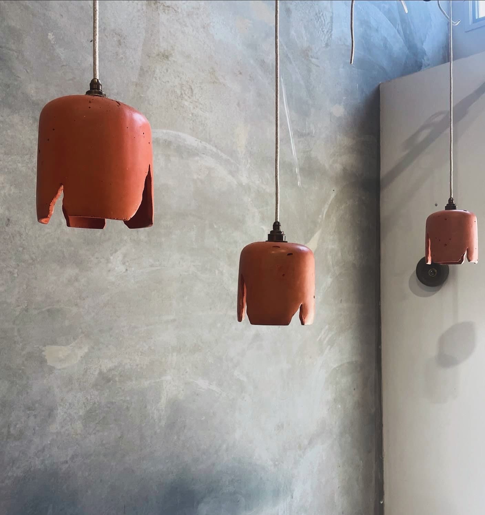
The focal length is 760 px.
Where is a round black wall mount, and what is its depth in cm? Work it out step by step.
Location: (431, 273)
Edge pixels: (416, 269), (447, 277)
Apparent size = √((447 − 416)² + (277 − 269)²) = 32 px
Actual size ≈ 10.0 cm
Distance from the camera = focal length × actual size / apparent size = 760 × 10.0 / 32 = 237.5 cm
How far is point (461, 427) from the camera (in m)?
2.255
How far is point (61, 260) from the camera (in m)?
1.710
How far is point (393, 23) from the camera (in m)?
2.651
